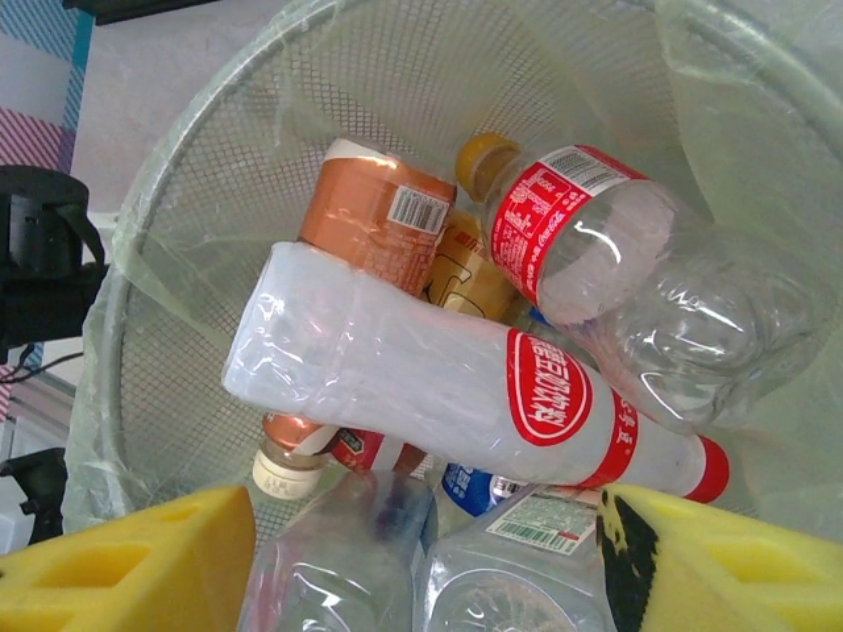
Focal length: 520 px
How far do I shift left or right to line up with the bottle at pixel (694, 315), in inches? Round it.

Right: 3 in

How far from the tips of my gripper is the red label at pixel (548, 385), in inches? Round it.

4 in

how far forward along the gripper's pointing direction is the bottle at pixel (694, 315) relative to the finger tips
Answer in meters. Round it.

0.08 m

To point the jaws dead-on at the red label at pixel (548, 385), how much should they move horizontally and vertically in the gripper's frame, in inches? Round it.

Right: 2 in, down: 1 in

